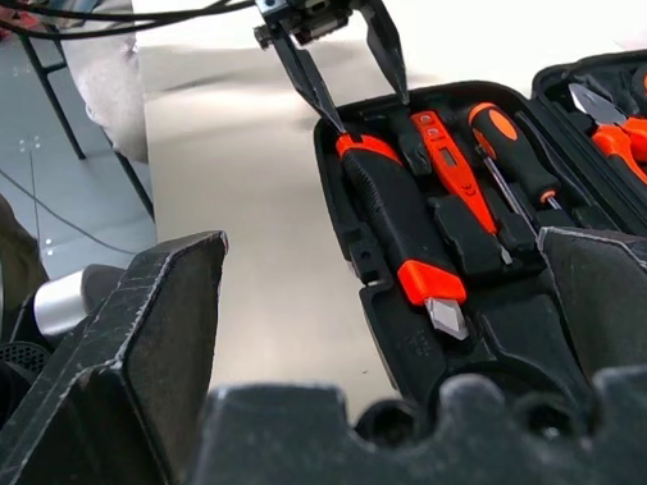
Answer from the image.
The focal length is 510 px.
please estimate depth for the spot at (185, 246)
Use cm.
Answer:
8.2
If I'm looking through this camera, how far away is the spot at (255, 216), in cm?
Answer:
29.3
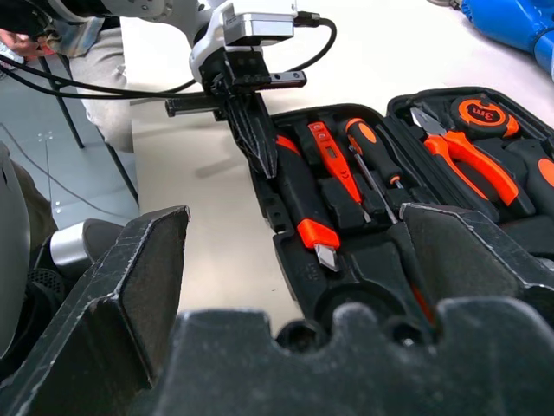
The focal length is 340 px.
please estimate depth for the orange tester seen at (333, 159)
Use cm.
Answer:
30.3
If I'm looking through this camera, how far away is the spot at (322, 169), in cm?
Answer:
30.4
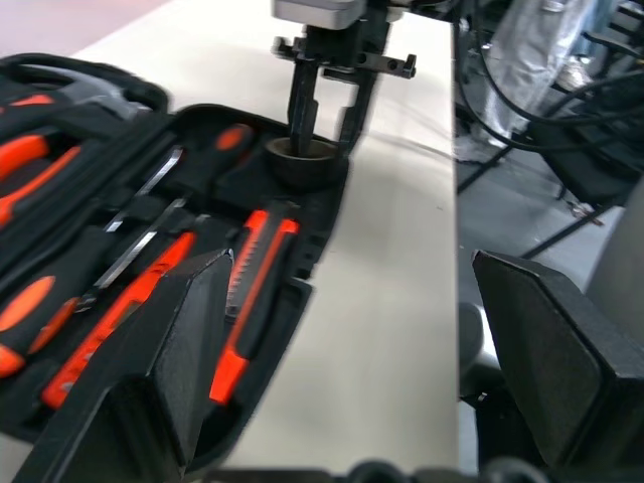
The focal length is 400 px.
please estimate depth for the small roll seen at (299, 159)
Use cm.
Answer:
25.7
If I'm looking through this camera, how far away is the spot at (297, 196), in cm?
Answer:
26.3
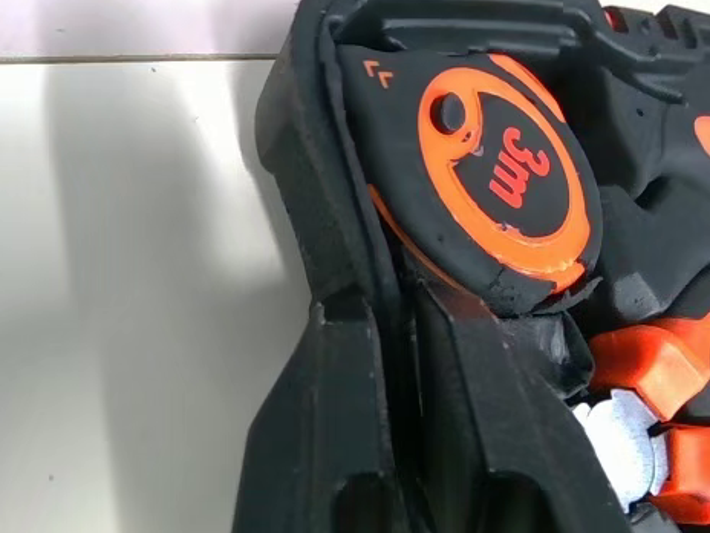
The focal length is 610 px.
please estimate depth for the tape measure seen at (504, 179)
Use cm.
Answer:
11.0
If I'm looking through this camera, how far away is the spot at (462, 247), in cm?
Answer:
9.9
